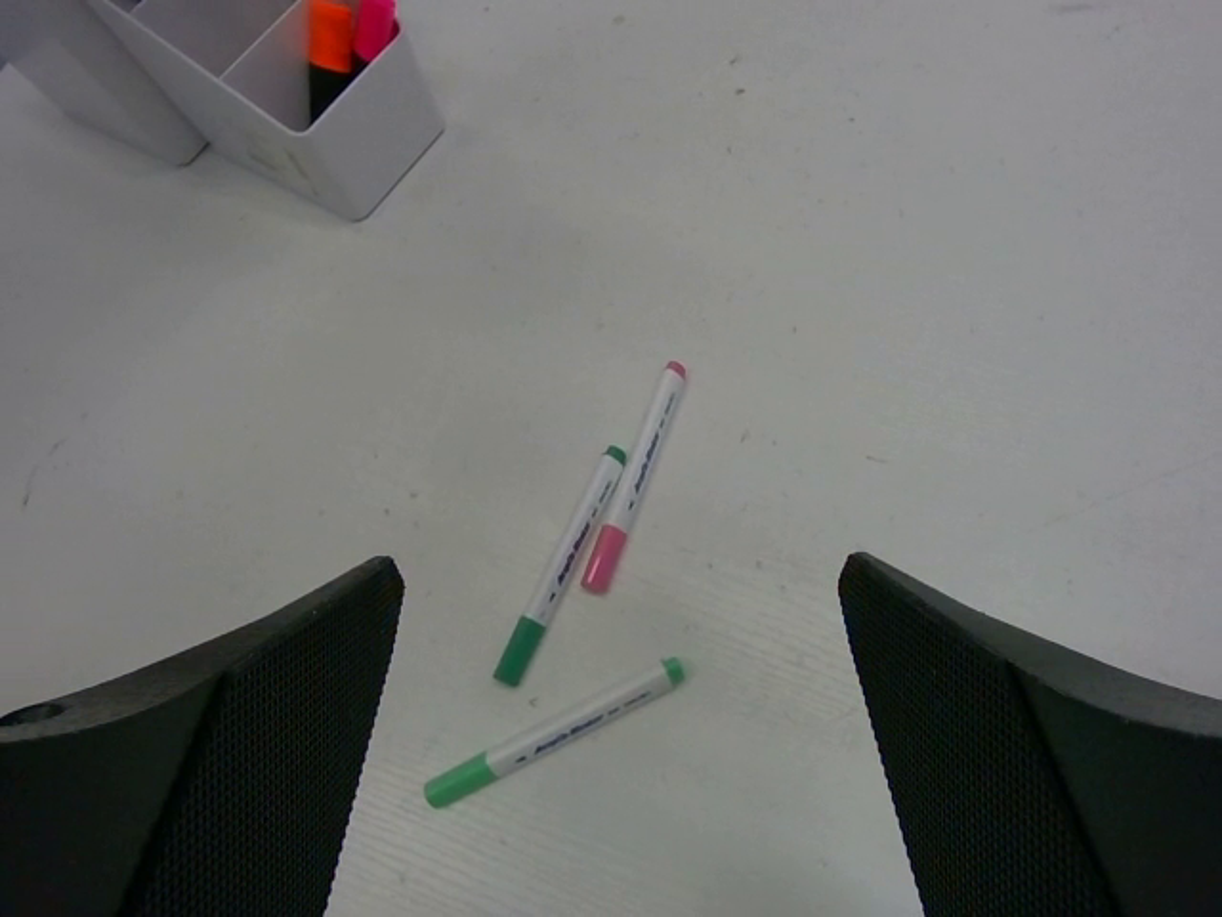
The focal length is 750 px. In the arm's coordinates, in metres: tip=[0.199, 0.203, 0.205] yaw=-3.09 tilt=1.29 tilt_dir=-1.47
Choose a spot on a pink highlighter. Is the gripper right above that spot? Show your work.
Pink highlighter: pixel (371, 29)
Where the gripper would land: (698, 690)
Gap right in the image ≈ -0.161 m
Gap up in the image ≈ 0.343 m
Image right, in the arm's axes = (cos(yaw), sin(yaw)) = (cos(-3.09), sin(-3.09)) = (-0.999, -0.052)
Image up, in the arm's axes = (-sin(yaw), cos(yaw)) = (0.052, -0.999)
Move = gap right · image right + gap up · image up = -0.161 · (-0.999, -0.052) + 0.343 · (0.052, -0.999) = (0.179, -0.334) m
Target = tip + move = (0.199, 0.203) + (0.179, -0.334) = (0.378, -0.131) m
Length of the move = √(0.179² + (-0.334)²) = 0.379 m
Lined up (within 0.02 m)? 0.379 ≥ 0.02, so no
